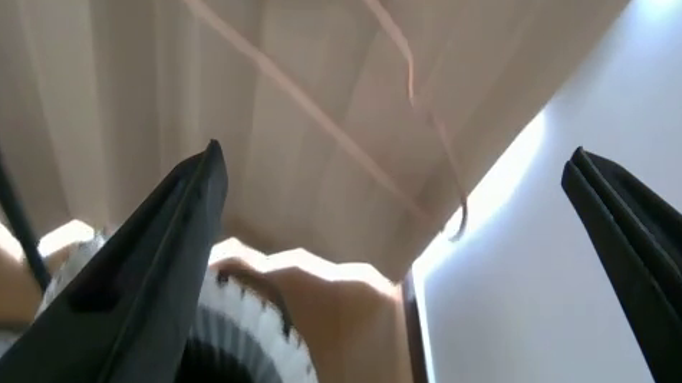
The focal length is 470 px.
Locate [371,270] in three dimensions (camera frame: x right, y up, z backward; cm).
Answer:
(8.6, -22.1, -131.6)

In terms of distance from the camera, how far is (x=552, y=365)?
0.775 m

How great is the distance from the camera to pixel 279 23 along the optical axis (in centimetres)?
73.2

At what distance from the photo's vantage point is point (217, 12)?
2.292ft

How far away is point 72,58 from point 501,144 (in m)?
0.768

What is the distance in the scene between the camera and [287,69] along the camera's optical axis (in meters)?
0.807

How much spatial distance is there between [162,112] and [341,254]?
622 mm

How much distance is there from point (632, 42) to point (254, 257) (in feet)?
3.166

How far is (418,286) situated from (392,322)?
0.128m

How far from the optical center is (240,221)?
114.7cm

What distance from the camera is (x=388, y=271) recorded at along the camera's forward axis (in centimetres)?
130.8

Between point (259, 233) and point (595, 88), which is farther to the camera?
point (259, 233)

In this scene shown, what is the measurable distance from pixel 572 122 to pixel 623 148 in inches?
4.43

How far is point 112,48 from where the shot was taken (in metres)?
0.707

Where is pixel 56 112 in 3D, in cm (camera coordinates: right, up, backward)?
(-47.2, 13.2, -79.0)

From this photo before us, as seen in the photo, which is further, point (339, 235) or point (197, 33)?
point (339, 235)

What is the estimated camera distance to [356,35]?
76.9 cm

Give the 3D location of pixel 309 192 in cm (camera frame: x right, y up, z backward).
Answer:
(-7.2, -0.2, -109.4)

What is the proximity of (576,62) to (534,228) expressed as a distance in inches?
11.95

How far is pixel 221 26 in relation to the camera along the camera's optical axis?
28.27 inches
